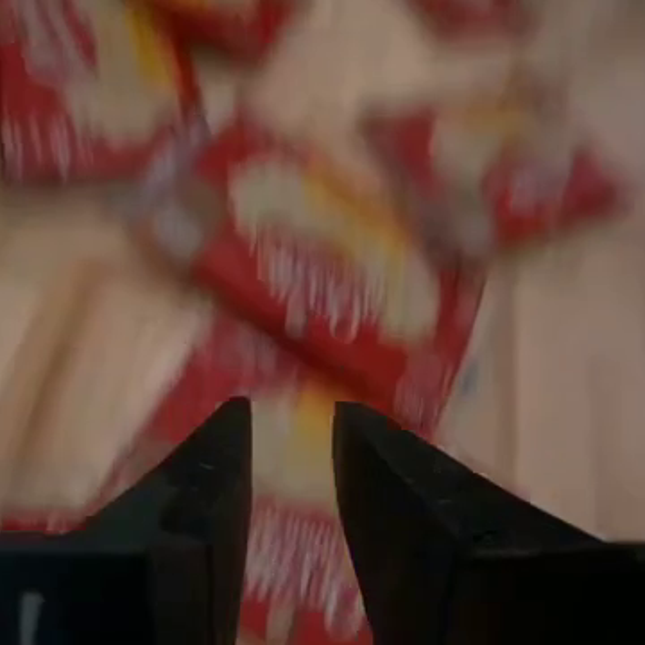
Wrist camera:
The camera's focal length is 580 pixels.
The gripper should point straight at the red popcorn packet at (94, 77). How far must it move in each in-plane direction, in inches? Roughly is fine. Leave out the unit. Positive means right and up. -3, +3
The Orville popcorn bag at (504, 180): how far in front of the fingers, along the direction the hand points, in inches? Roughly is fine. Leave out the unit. 10
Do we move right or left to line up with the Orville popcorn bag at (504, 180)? right
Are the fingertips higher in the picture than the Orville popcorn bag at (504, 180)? no
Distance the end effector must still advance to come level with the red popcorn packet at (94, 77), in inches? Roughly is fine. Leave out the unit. 8
